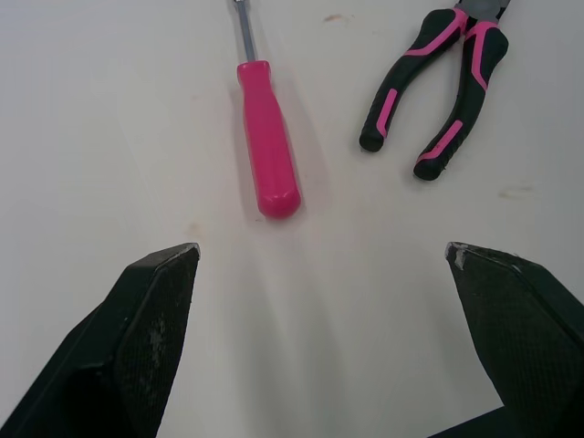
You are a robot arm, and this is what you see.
Question: How far from the camera would you say the point at [280, 176] is? I need it in meters.
Answer: 0.171

Question: The point at [453, 181] — depth? I need it in meters.
Answer: 0.179

Question: What's the depth of the point at [230, 346] in this frame? I need it in meters.
Answer: 0.157

Question: The point at [562, 298] — depth? I need it in meters.
Answer: 0.066

Question: what depth is the point at [247, 411] at
I need it in meters.
Answer: 0.149

Question: The point at [280, 176] from the point at [290, 200], distance? I need it in meters.
Answer: 0.012

Question: i need the depth for the point at [290, 200]
I need it in meters.
Answer: 0.170

Question: How far is the point at [533, 327] from where the picture was taken? I need it in meters.
Answer: 0.067

